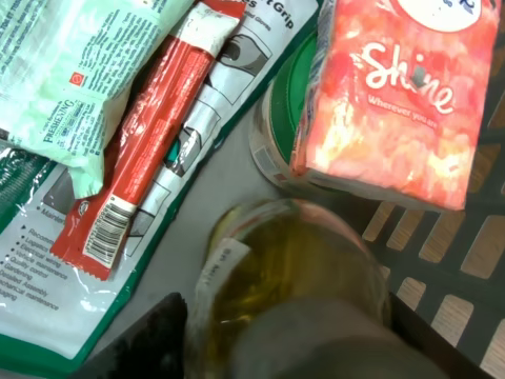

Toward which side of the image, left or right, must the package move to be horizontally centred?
Left.
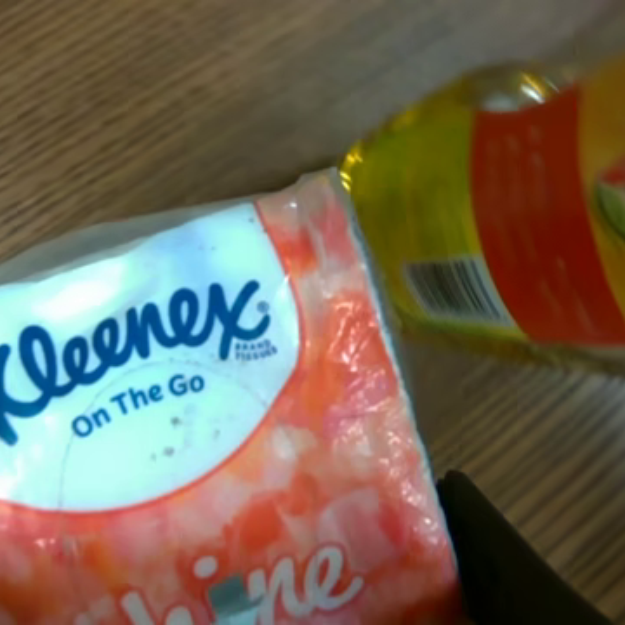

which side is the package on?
Left.
